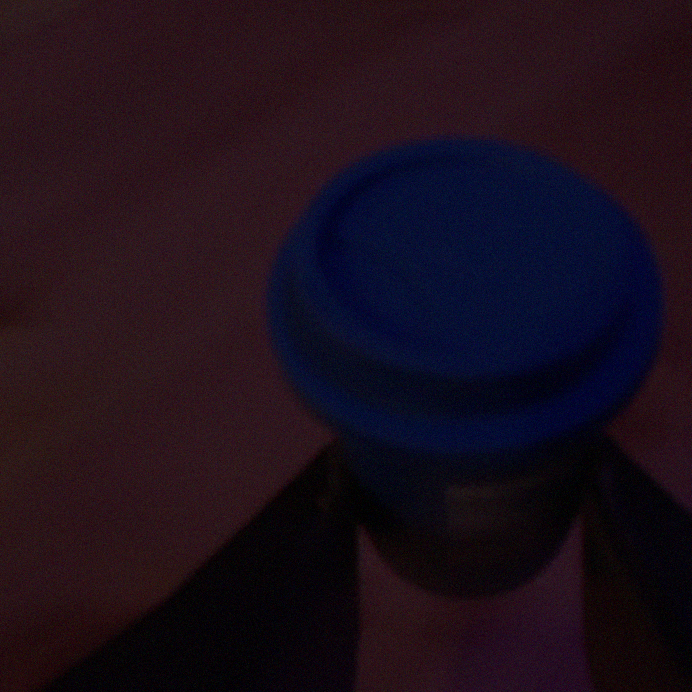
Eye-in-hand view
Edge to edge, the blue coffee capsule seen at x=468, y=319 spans 32mm.
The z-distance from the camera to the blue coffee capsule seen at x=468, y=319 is 106mm.
